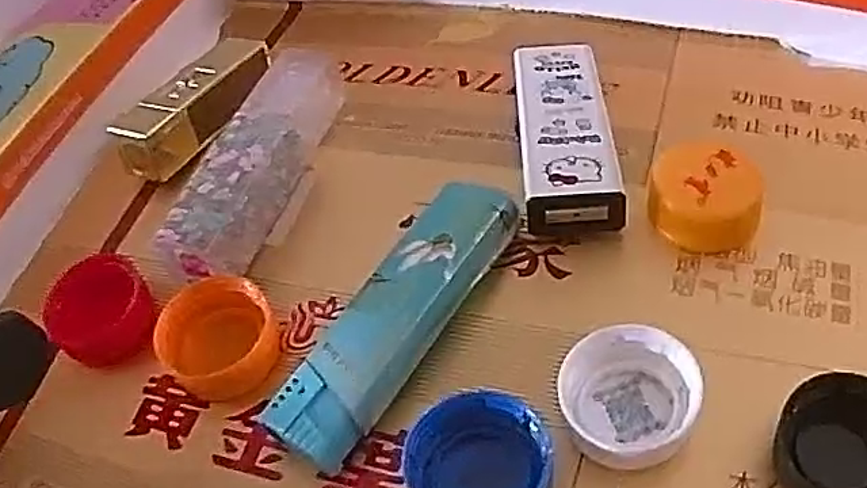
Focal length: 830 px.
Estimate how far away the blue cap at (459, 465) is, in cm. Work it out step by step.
True size ≈ 3.1 cm
Edge pixels: (403, 465), (553, 465)
Size in the image = 553 - 403 = 150 px
Distance = focal length * true size / size in the image = 830 * 3.1 / 150 = 17.2 cm
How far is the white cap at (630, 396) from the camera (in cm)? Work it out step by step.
True size ≈ 3.0 cm
Edge pixels: (558, 396), (702, 396)
Size in the image = 702 - 558 = 144 px
Distance = focal length * true size / size in the image = 830 * 3.0 / 144 = 17.3 cm
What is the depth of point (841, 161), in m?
0.221
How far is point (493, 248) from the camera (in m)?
0.202
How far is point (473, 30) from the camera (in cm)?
28.2
